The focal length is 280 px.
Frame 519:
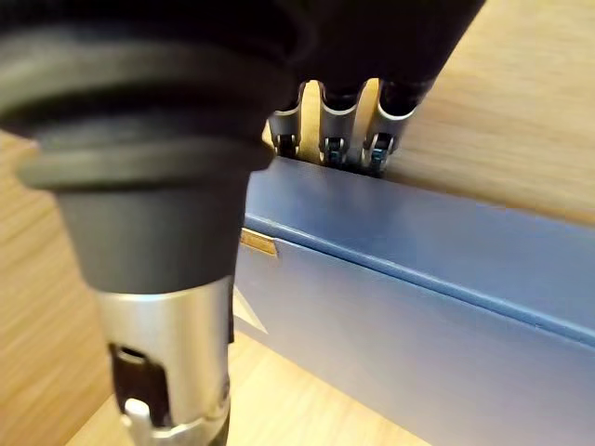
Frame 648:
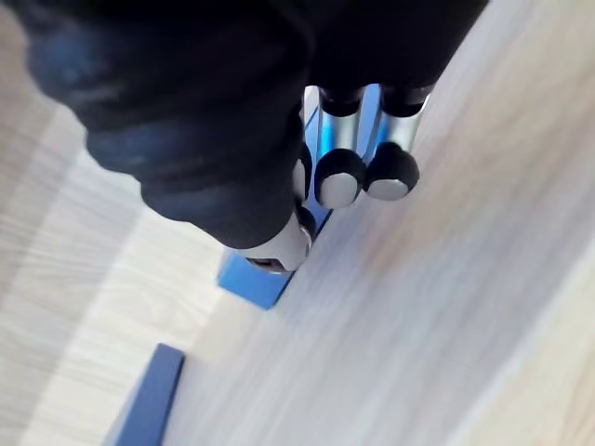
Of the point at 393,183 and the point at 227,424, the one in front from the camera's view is the point at 393,183.
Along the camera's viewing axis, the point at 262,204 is 6.8 cm out.
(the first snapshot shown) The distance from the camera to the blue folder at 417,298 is 11.5 cm.
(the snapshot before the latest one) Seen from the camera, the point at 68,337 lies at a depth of 27.4 cm.
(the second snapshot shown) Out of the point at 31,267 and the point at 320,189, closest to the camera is the point at 320,189.
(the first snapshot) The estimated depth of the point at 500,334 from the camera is 10.3 cm.
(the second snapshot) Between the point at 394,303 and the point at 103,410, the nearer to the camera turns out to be the point at 394,303.
